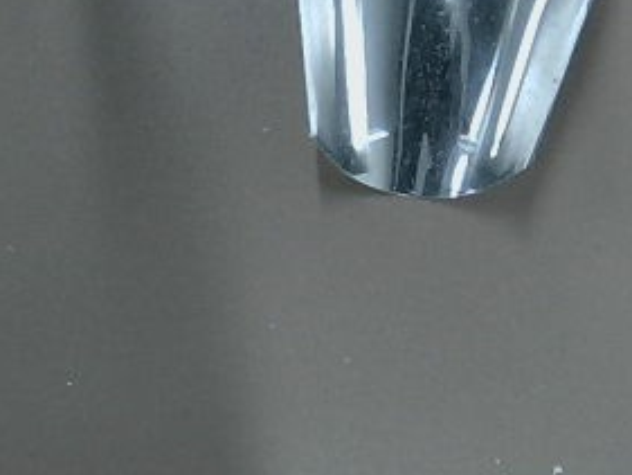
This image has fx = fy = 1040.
Query: How far does the camera sit from the point at (543, 239)?
[A] 6.6 in
[B] 3.3 in
[C] 13.0 in
[D] 1.7 in
Result: [C] 13.0 in
Query: Please report the distance between the lens and the point at (228, 21).
[A] 13.3 in
[B] 22.3 in
Result: [A] 13.3 in
Query: how far away is the point at (606, 39) from the camera in this shot
[A] 8.9 in
[B] 4.2 in
[C] 6.1 in
[D] 13.0 in
Result: [D] 13.0 in
Query: In this picture, how far from the camera is the point at (214, 365)?
[A] 19.5 in
[B] 42.6 in
[C] 13.2 in
[D] 28.8 in
Result: [C] 13.2 in
Query: Along the viewing direction, how far away is the point at (68, 266)?
[A] 6.1 in
[B] 13.3 in
Result: [B] 13.3 in
Query: From the viewpoint of this shot, is the point at (151, 163) under 20 in away?
[A] No
[B] Yes
Result: [B] Yes
Query: Tell me the distance between the point at (606, 39) and the point at (543, 239).
[A] 2.6 in
[B] 9.7 in
[C] 5.0 in
Result: [A] 2.6 in
